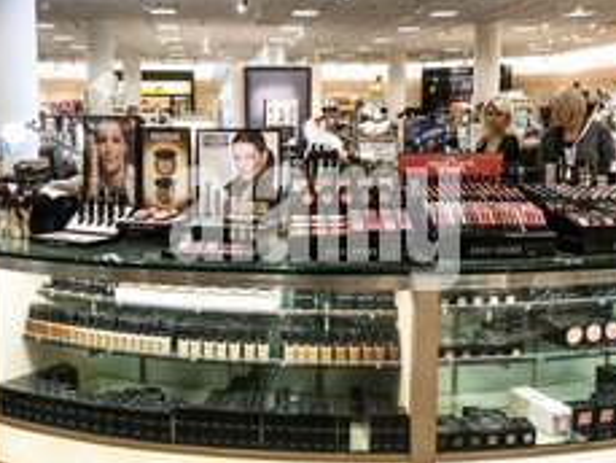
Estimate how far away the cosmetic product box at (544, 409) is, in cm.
325.5
